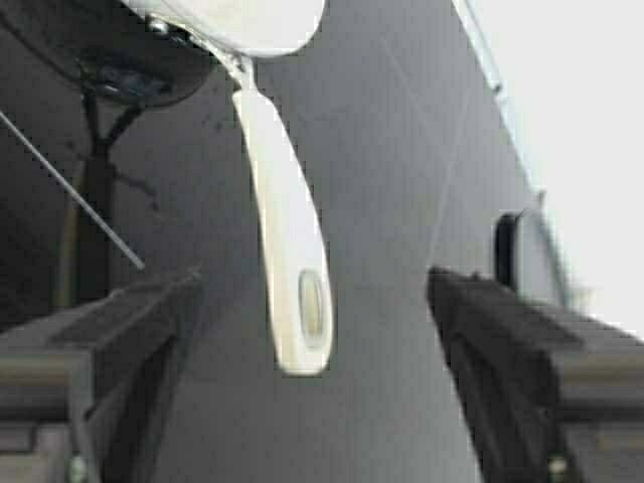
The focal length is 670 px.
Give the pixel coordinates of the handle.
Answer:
(293, 262)

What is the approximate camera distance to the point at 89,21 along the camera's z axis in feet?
0.86

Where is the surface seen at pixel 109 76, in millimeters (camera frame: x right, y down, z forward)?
(-85, -73, 265)

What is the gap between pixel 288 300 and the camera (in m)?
0.25

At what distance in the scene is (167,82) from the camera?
0.29 metres

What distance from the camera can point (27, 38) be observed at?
23.7 centimetres

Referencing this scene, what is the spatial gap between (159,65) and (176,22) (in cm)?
2.3

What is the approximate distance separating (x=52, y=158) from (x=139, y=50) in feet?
0.25

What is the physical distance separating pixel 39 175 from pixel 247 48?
0.373 feet

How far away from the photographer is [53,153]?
0.760 ft

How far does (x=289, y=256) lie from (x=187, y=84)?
10.8 centimetres

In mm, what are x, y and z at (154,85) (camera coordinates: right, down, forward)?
(-72, -75, 285)

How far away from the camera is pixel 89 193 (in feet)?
0.79

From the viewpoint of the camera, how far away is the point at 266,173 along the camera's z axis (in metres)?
0.26

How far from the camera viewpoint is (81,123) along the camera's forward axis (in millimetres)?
246
